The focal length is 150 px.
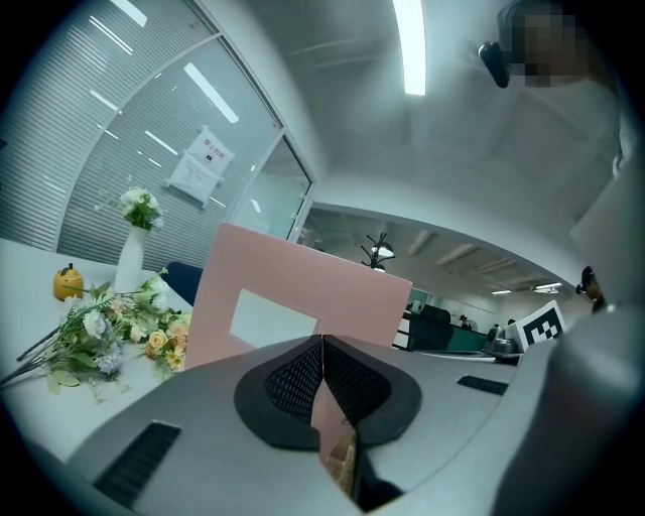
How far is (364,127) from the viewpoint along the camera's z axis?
1.783m

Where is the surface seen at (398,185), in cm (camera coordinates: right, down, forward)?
(115.2, -111.2, 197.7)

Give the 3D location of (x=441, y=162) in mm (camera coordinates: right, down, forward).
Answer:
(1887, -1533, 1753)

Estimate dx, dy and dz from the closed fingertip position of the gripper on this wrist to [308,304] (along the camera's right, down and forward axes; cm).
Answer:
(-1.9, -1.1, 3.5)

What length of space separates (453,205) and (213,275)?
2.651m

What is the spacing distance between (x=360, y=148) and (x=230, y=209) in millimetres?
2263

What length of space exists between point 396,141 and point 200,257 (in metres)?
2.847

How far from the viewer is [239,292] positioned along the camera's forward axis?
155 millimetres

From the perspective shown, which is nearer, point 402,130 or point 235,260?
point 235,260

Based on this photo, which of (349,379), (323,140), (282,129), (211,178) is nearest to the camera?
(349,379)

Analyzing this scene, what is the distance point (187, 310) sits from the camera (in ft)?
1.481

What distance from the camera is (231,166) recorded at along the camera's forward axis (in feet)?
3.336

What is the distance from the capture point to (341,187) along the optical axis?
223.1 cm

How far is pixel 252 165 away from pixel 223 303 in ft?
4.840

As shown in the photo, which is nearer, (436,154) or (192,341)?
(192,341)

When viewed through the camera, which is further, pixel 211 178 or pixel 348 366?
pixel 211 178

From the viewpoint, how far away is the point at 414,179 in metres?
1.917

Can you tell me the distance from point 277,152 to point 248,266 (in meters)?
1.872

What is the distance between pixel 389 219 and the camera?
6.607 ft

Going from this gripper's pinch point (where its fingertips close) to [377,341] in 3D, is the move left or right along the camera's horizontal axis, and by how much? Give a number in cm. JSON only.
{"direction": "right", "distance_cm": 4.7}

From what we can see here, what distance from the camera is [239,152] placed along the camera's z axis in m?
1.023

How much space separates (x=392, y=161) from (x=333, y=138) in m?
1.041

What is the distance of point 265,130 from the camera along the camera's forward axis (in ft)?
3.748

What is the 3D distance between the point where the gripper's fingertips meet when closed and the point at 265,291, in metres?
0.080

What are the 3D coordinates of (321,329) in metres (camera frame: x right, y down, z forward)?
(0.001, 0.066, 0.140)

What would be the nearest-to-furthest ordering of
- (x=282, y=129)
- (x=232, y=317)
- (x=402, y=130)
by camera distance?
1. (x=232, y=317)
2. (x=282, y=129)
3. (x=402, y=130)

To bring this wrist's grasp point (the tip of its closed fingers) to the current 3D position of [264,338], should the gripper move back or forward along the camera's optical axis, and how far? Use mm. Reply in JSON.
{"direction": "forward", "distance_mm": 34}
